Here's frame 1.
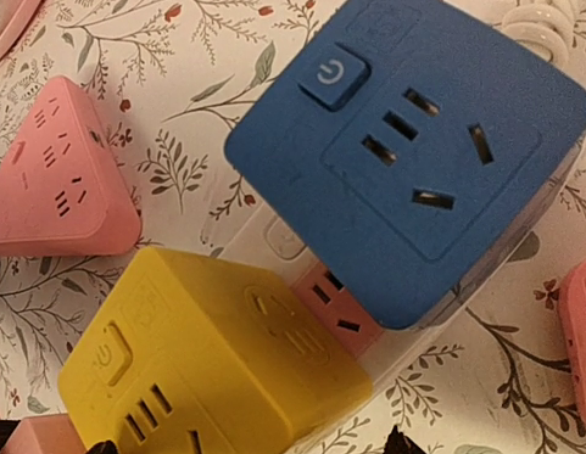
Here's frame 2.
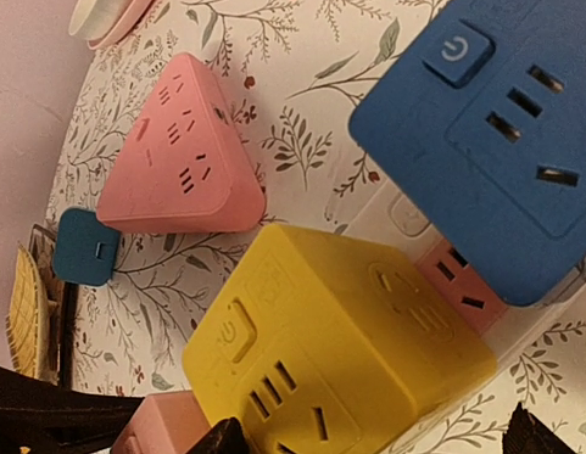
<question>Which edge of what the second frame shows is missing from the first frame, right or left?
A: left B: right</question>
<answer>A</answer>
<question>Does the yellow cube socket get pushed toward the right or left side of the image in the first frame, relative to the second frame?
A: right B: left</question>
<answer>B</answer>
